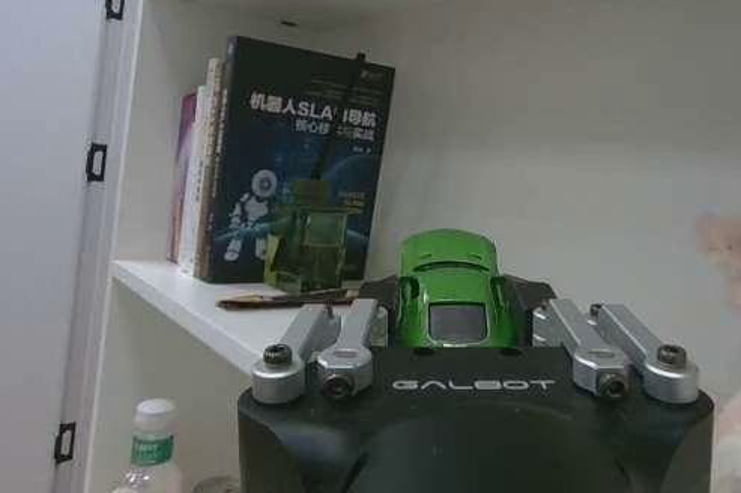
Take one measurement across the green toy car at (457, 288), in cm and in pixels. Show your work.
Real size ≈ 3.4 cm
Opposite edges: (400, 288), (501, 288)
Size in the image = 501 - 400 = 101 px
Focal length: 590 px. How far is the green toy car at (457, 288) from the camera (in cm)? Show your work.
Depth = focal length * real size / size in the image = 590 * 3.4 / 101 = 19.9 cm
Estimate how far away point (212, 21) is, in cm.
75.3
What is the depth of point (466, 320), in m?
0.186
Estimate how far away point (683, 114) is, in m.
0.432
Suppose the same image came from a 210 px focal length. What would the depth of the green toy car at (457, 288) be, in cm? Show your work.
Depth = focal length * real size / size in the image = 210 * 3.4 / 101 = 7.1 cm
